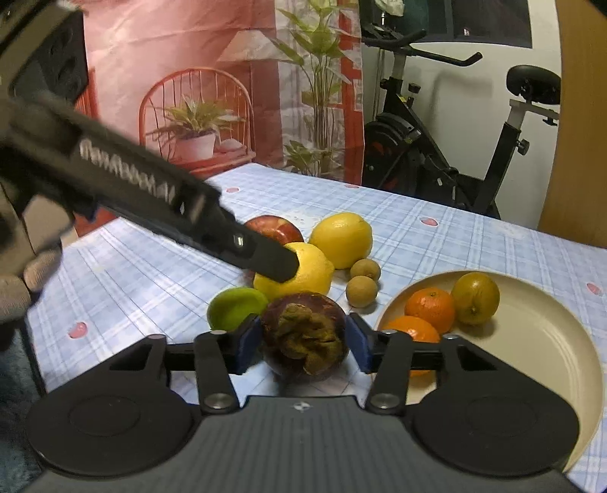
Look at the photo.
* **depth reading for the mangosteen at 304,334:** 12.5 cm
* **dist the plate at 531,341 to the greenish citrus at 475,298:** 7.2 cm
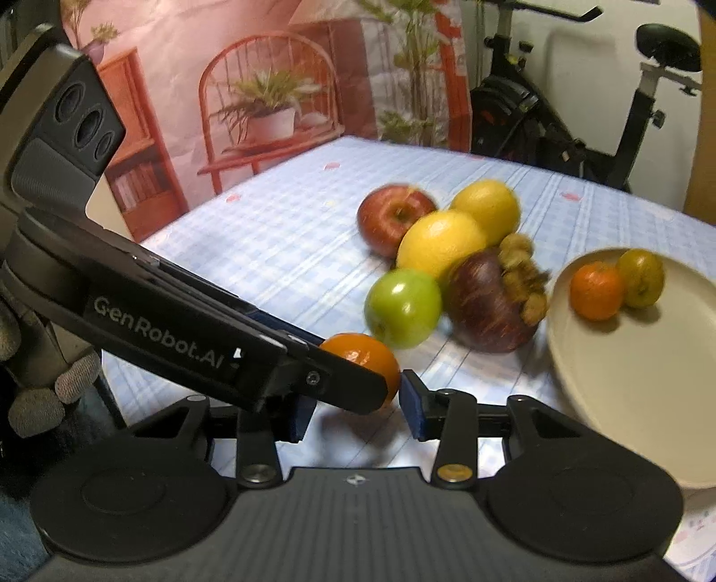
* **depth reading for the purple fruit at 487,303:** 15.8 cm
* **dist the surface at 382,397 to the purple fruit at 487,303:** 7.2 cm
